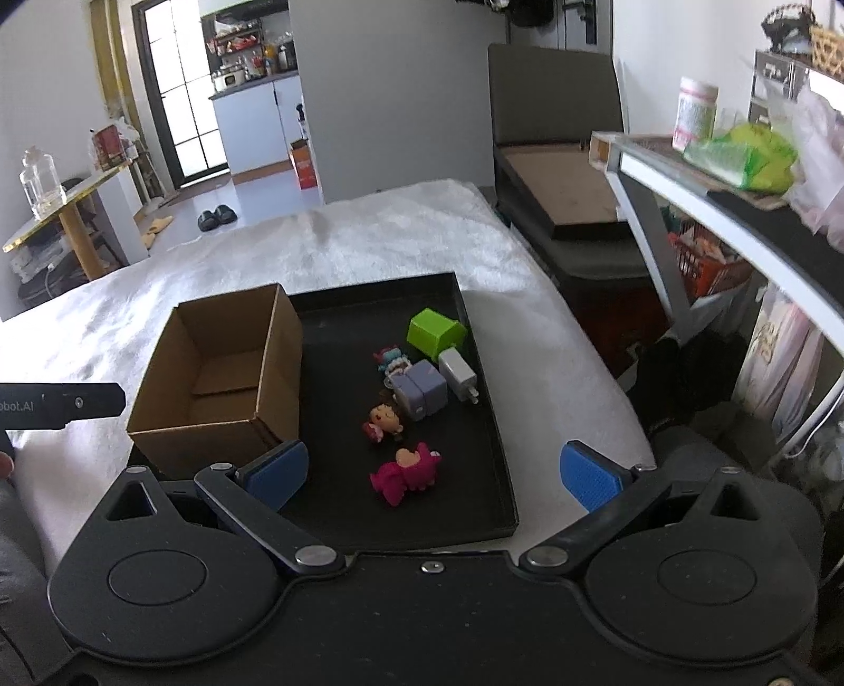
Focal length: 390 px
Does the toy measure narrower than 1 inch? Reply YES or NO. NO.
Imagine sliding the black tray seen at (349, 322) to where the toy seen at (432, 332) is: how far left/right, up/down and forward/back does it go, by the camera's axes? Right: 4.2 inches / down: 0.6 inches / back: 3.6 inches.
